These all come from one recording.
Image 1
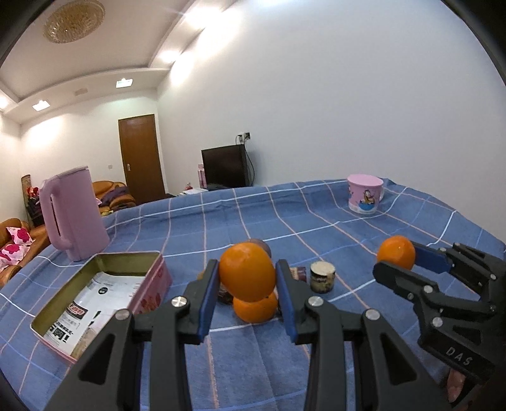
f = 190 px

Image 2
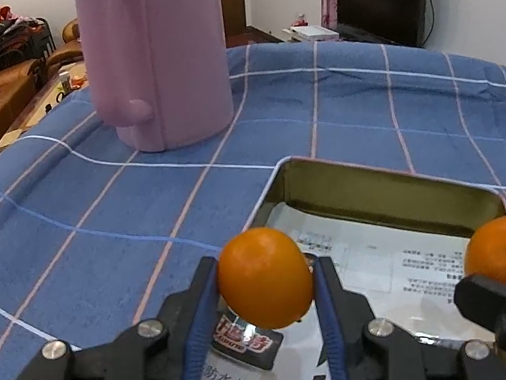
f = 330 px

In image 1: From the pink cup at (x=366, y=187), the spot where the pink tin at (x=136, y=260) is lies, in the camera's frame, 18.3 inches to the left, 5.5 inches down and 5.4 inches back.
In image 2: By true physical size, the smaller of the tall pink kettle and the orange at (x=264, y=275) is the orange.
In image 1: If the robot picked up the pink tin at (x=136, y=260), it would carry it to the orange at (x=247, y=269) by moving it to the right in the frame.
